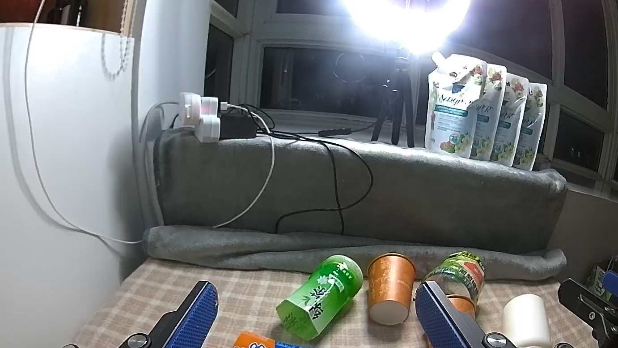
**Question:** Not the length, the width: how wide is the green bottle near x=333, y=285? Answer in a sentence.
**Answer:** Edge to edge, the green bottle near x=333, y=285 spans 5.4 cm.

